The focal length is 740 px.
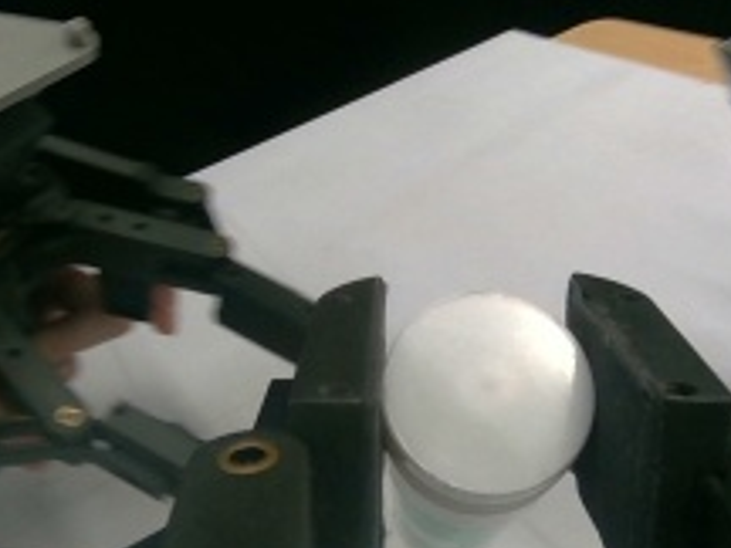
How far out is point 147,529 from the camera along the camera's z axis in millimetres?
282

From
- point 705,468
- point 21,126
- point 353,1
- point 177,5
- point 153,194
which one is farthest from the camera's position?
point 353,1

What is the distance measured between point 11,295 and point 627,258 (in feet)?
0.84

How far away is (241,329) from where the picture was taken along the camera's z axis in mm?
227

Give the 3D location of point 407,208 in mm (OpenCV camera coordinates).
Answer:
(25, -38, 427)

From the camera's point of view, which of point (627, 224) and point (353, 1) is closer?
point (627, 224)

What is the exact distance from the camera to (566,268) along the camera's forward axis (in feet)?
1.13

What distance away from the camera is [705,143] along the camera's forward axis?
405 mm

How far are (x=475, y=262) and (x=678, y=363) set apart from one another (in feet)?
0.96

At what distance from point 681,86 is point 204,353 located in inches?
13.41

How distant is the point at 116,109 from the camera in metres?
1.02

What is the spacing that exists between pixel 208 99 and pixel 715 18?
914 millimetres

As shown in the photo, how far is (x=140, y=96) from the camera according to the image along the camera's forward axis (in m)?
1.03

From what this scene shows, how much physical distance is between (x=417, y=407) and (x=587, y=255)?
0.927ft

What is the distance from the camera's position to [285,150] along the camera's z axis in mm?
528

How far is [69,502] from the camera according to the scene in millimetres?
303

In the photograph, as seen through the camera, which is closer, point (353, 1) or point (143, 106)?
point (143, 106)

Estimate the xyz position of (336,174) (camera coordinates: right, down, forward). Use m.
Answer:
(-0.018, -0.064, 0.481)

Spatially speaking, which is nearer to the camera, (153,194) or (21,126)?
(21,126)

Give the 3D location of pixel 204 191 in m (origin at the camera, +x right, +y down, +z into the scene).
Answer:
(-0.050, -0.026, 0.237)

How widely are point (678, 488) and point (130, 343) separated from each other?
34.3 centimetres

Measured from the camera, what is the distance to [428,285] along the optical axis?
0.36 m

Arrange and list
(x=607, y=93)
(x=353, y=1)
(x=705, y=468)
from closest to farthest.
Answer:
(x=705, y=468) → (x=607, y=93) → (x=353, y=1)
